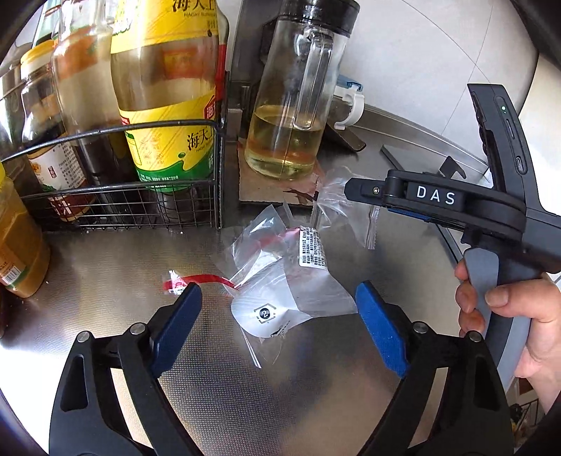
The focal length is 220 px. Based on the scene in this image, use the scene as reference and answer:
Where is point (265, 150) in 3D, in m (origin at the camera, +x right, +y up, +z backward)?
(-0.015, 0.073, -0.202)

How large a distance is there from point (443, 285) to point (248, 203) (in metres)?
0.23

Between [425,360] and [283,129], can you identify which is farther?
[283,129]

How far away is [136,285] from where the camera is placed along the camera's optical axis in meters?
0.13

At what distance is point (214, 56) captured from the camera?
0.10 meters

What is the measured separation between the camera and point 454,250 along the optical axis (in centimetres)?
22.1

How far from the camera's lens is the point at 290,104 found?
0.16 meters

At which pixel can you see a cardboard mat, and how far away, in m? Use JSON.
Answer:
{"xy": [274, 189], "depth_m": 0.211}

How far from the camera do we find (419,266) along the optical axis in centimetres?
19.6

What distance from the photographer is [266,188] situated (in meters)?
0.21

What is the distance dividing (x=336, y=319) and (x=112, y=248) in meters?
0.19

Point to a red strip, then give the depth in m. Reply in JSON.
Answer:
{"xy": [208, 279], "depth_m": 0.146}

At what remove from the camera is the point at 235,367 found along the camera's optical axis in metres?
0.11

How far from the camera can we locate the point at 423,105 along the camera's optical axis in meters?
0.40

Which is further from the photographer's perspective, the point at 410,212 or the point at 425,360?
the point at 410,212

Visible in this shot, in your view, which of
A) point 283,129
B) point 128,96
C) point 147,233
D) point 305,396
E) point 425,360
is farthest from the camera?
point 283,129

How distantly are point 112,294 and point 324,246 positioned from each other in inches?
7.08

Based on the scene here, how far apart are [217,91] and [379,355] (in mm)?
245

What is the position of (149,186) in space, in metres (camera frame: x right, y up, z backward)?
(-0.086, 0.026, -0.122)
